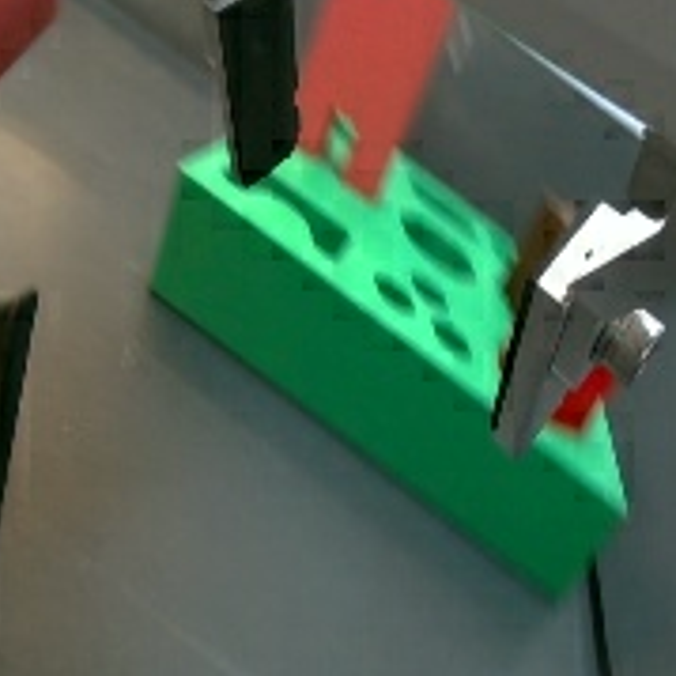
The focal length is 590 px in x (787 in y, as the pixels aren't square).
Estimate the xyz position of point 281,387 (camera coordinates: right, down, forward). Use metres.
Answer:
(-0.027, 0.018, 0.282)

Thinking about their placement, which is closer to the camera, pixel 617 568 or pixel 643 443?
pixel 617 568

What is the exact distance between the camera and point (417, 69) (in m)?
0.329

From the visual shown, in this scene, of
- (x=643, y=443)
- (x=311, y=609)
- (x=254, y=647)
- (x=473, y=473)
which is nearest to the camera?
(x=254, y=647)

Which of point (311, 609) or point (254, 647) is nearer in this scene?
point (254, 647)

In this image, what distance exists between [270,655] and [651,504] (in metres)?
0.235

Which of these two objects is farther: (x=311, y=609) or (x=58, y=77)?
(x=58, y=77)

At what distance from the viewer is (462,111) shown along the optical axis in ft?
1.662

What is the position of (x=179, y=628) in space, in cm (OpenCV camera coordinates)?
(-4.9, 6.7, 17.8)

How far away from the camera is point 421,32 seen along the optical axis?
0.323 m

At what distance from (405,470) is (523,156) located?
0.304 m

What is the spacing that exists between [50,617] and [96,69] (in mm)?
346

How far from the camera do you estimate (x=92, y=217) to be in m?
0.304

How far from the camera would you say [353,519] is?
247mm

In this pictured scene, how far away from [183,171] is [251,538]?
0.414ft

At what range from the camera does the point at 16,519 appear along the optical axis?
6.99 inches

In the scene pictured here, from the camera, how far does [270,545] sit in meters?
0.217

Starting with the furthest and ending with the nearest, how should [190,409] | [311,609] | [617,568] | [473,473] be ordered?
[617,568] > [473,473] > [190,409] > [311,609]

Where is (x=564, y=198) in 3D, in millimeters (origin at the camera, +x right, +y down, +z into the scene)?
(192, -88, 498)

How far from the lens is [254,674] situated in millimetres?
180

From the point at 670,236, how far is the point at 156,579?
0.526 feet

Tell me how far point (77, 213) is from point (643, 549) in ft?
1.034

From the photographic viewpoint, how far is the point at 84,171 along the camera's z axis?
1.083ft
